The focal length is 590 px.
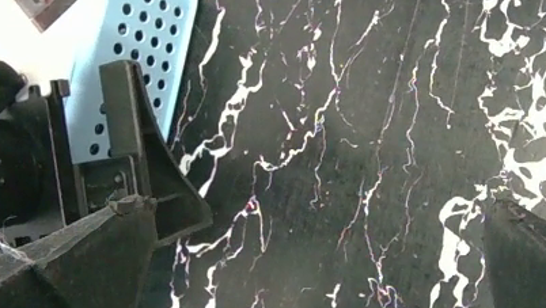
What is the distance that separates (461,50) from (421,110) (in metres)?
0.046

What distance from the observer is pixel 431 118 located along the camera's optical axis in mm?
374

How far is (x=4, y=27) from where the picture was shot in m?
0.328

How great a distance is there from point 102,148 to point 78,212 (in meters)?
0.036

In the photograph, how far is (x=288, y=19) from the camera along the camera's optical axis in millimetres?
442

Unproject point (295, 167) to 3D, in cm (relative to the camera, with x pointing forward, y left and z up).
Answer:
(42.1, -1.7, -1.0)

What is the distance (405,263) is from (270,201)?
0.109 m

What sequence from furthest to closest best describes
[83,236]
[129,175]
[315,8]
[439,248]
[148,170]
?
[315,8]
[439,248]
[148,170]
[129,175]
[83,236]

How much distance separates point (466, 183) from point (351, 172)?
7.9 cm

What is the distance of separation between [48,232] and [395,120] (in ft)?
0.712

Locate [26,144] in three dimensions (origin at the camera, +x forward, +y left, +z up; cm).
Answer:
(31.3, 12.2, 0.5)

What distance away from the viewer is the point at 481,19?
0.365 m

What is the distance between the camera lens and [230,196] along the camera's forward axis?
0.447 metres

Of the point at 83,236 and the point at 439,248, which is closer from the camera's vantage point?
the point at 83,236

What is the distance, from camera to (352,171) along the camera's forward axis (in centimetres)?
39.8

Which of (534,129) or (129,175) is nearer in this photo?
(129,175)

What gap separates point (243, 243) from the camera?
0.435m

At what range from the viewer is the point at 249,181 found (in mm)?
440

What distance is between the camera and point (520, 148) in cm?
34.1

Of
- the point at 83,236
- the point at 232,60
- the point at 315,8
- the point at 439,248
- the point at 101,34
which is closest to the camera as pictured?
the point at 83,236

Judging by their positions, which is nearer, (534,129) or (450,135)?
(534,129)

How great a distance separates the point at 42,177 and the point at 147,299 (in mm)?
190

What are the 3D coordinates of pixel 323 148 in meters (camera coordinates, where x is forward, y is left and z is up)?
(0.411, -0.037, 0.004)
